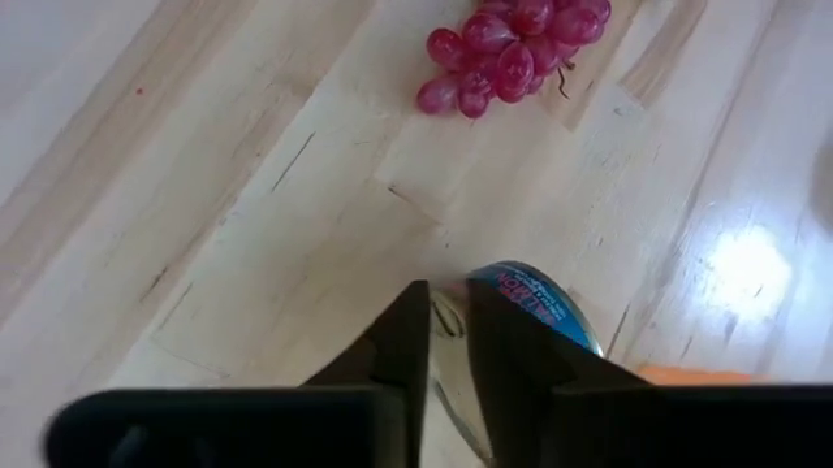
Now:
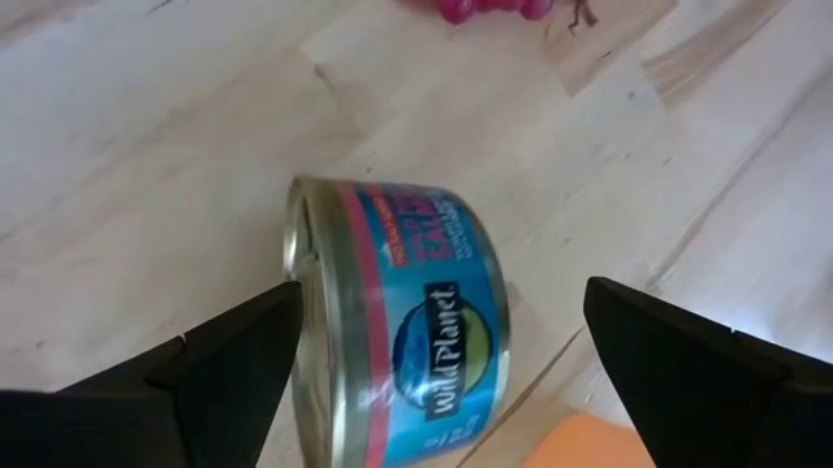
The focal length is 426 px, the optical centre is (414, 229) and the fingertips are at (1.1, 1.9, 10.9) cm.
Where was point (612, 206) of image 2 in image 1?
[626, 202]
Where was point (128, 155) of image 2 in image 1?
[290, 296]
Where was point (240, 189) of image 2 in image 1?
[367, 295]
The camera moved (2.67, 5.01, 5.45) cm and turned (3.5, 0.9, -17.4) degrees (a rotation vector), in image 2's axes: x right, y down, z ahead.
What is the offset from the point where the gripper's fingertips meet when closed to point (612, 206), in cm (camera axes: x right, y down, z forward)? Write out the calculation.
Match in image 1: (626, 202)
Lens distortion: small
With the camera's turn undone = (626, 202) rotated by (-3.5, -0.9, 17.4) degrees = (613, 291)
Parallax in y = 291 - 206 = 85 px
Pixels from centre = 291 - 229 = 62 px
Depth = (focal length * move down - pixels from centre * move ahead) / parallax = (426 * 5.01 - 62 * 5.45) / 85 = (2134.26 - 337.9) / 85 = 1796.36 / 85 = 21.1 cm
Right of the camera = (x - centre x) * depth / focal length = (612 - 414) * 21.1 / 426 = 9.8 cm
Down from the camera = (y - centre y) * depth / focal length = (206 - 229) * 21.1 / 426 = -1.1 cm
Offset = (right, down, depth) - fingertips = (9.8, -1.1, 21.1) - (1.1, 1.9, 10.9) = (8.7, -3.0, 10.2) cm
Is that point where the fingertips would close? no
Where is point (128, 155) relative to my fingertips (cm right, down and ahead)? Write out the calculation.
Match in image 1: (290, 296)
Lens distortion: small
With the camera's turn undone = (290, 296) rotated by (-3.5, -0.9, 17.4) degrees = (263, 281)
Parallax in x = 263 - 128 = 135 px
Pixels from centre = 263 - 414 = -151 px
Depth = (focal length * move right - pixels from centre * move ahead) / parallax = (426 * 2.67 - (-151) * 5.45) / 135 = (1137.42 - (-822.95)) / 135 = 1960.37 / 135 = 14.5 cm
Right of the camera ≈ -9.9 cm
Down from the camera ≈ -2.6 cm
Offset = (right, down, depth) - fingertips = (-9.9, -2.6, 14.5) - (1.1, 1.9, 10.9) = (-11.0, -4.5, 3.6) cm
Is that point where the fingertips would close? no
